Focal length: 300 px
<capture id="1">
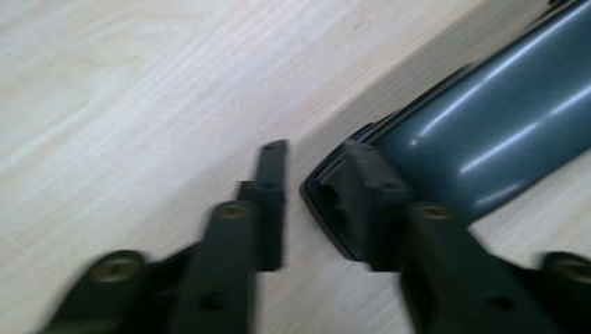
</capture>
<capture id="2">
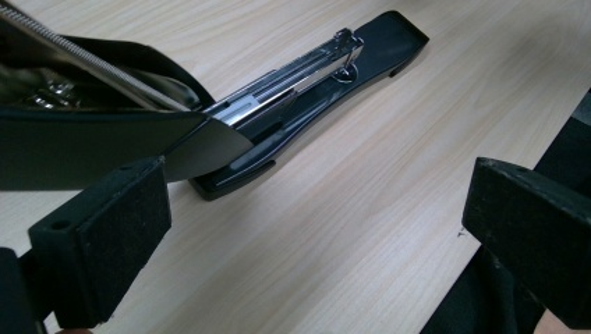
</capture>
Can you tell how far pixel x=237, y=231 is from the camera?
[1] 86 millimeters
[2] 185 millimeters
[2] 185 millimeters

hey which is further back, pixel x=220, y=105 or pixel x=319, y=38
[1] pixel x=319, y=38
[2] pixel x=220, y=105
[1] pixel x=319, y=38

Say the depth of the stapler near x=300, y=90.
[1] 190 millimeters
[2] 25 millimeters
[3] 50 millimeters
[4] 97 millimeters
[1] 190 millimeters

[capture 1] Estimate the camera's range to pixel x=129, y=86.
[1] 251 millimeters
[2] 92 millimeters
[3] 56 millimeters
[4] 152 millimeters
[4] 152 millimeters

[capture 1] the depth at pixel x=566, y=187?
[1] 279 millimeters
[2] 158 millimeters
[2] 158 millimeters

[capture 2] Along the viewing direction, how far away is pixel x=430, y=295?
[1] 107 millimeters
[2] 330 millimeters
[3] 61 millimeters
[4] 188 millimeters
[4] 188 millimeters

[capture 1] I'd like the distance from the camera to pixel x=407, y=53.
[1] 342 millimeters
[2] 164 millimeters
[2] 164 millimeters

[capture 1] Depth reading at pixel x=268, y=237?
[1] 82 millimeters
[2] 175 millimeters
[1] 82 millimeters

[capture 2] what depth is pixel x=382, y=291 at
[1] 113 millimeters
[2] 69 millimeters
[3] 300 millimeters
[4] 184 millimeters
[4] 184 millimeters

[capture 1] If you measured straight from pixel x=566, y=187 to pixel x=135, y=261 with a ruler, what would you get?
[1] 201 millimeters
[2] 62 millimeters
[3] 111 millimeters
[1] 201 millimeters

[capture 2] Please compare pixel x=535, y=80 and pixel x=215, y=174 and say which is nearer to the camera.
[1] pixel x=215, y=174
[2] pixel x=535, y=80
[1] pixel x=215, y=174

